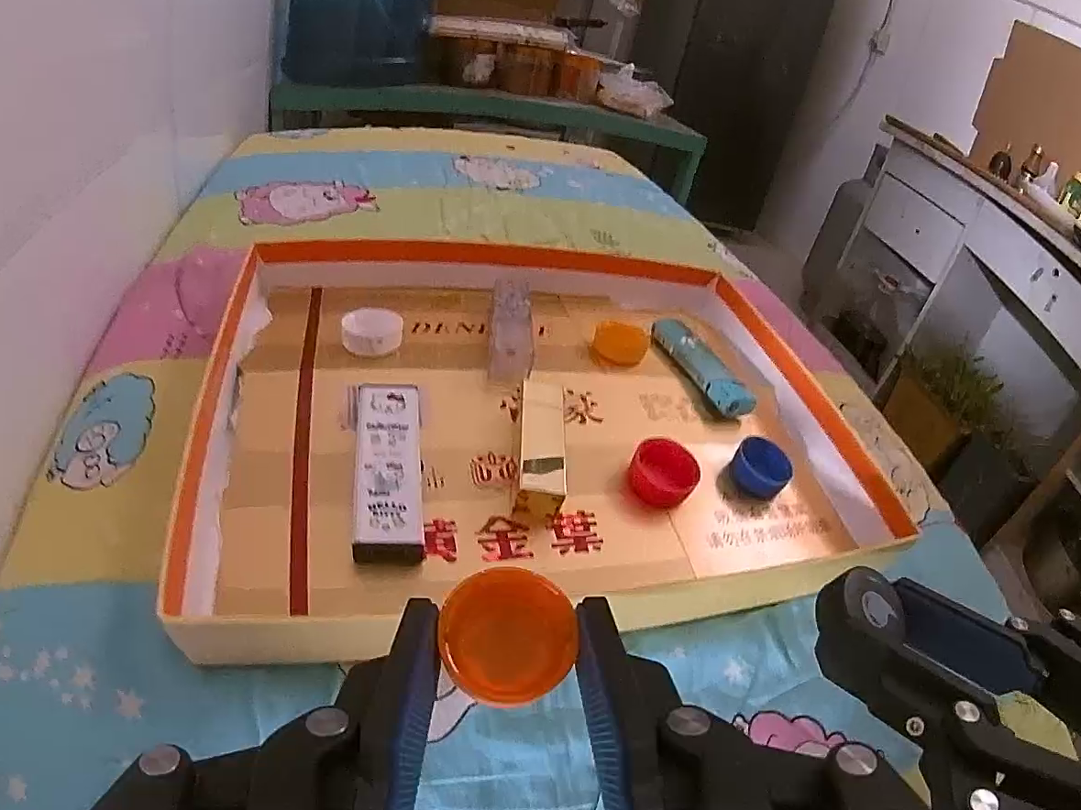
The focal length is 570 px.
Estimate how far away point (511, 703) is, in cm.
11.6
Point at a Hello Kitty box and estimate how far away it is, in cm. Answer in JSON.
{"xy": [386, 476], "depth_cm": 20.1}
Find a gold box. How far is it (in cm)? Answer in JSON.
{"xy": [542, 445], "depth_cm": 21.7}
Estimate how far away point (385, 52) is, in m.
0.75
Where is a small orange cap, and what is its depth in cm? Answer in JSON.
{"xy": [620, 343], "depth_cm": 29.3}
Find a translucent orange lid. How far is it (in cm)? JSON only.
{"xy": [510, 638], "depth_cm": 12.2}
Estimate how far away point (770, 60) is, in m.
1.50
